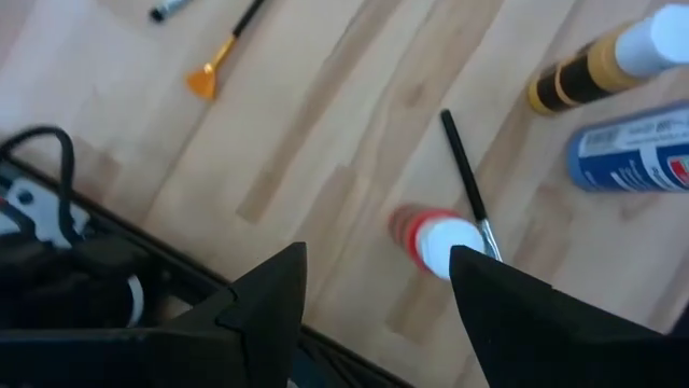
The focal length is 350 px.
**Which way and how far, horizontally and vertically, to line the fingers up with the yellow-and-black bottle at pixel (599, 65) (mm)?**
121 right, 59 up

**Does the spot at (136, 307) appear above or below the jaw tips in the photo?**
below

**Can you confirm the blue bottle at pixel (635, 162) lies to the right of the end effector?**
yes

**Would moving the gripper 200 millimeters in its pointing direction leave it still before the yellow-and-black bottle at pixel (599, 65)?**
no

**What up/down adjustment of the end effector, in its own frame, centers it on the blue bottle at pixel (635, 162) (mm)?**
8 up

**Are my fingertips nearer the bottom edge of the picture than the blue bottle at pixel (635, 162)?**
yes

